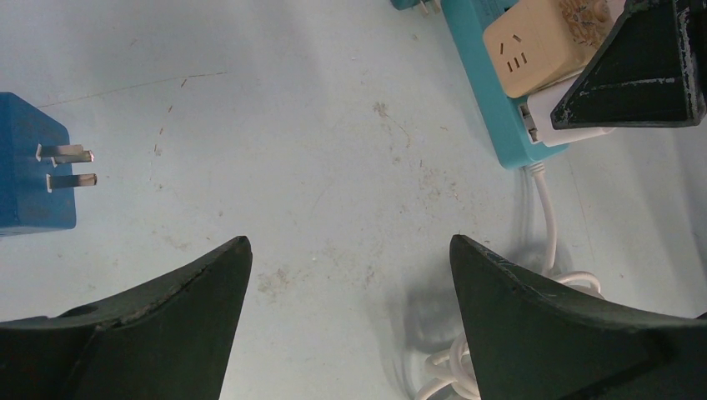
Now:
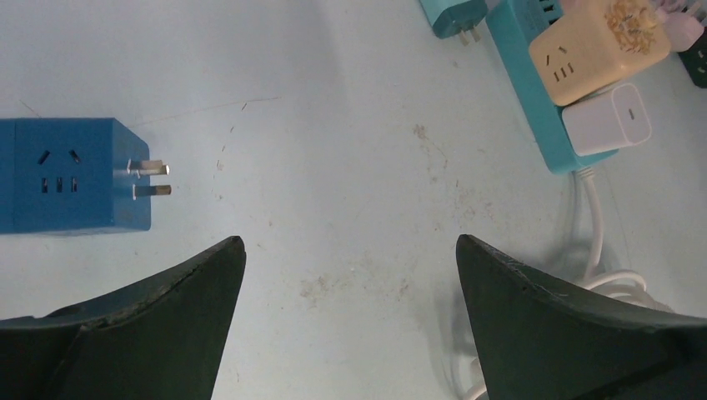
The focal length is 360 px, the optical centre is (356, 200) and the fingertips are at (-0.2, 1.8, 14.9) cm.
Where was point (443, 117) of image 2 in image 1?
[403, 96]
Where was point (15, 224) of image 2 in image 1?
out of view
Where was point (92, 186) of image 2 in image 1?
out of view
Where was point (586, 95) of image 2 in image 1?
[538, 87]
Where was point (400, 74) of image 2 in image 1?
[358, 46]
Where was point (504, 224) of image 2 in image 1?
[469, 204]
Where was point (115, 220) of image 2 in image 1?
[21, 218]
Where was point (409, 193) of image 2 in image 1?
[372, 174]
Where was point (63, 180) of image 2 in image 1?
out of view
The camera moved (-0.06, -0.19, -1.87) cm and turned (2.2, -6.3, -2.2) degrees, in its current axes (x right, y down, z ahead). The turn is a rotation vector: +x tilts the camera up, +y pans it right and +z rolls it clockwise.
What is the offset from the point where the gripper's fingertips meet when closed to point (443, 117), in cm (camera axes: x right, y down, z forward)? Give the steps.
Match in image 1: (403, 96)
Lens distortion: small
Without the rotation = (403, 96) rotated by (-2.2, 6.3, 2.2) degrees = (447, 111)
Parallax in y = 111 - 117 = -6 px, too small to triangulate
Depth ≈ 29.7 cm
Right of the camera = (x - centre x) * depth / focal length = (443 - 356) * 29.7 / 360 = 7.2 cm
Down from the camera = (y - centre y) * depth / focal length = (117 - 200) * 29.7 / 360 = -6.8 cm
Offset = (right, down, depth) - fingertips = (7.2, -6.8, 29.7) - (-0.2, 1.8, 14.9) = (7.4, -8.6, 14.8) cm
If I closed now, would that point be between the fingertips? no
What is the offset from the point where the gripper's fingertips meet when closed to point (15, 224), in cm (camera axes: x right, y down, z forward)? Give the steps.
Match in image 1: out of view, so can't triangulate
Depth ≈ 17.3 cm
Right of the camera ≈ -16.6 cm
Down from the camera ≈ 1.2 cm
Offset = (right, down, depth) - fingertips = (-16.6, 1.2, 17.3) - (-0.2, 1.8, 14.9) = (-16.4, -0.6, 2.4) cm
If I closed now, would that point be between the fingertips? no
